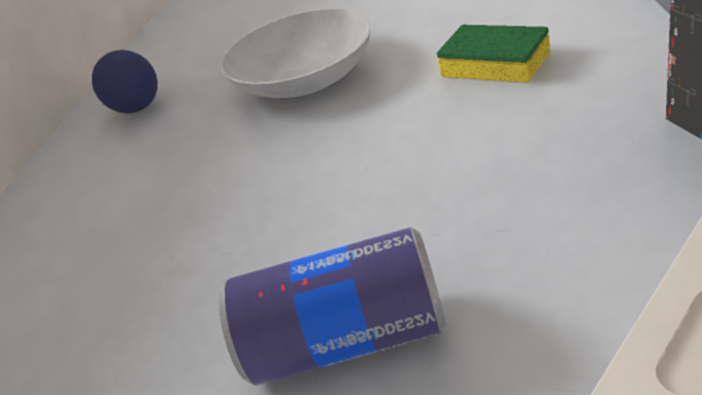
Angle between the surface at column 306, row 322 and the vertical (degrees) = 35
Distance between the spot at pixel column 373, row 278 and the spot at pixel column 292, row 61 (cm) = 44
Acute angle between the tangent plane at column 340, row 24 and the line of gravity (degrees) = 34
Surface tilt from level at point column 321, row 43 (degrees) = 34
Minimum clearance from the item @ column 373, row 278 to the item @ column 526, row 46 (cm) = 25
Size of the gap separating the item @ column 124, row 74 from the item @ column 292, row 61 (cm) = 8
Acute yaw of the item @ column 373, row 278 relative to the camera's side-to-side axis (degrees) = 7
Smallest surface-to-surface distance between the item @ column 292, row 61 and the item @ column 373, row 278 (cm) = 27
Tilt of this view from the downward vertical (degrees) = 55
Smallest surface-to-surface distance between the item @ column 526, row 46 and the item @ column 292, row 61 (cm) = 7
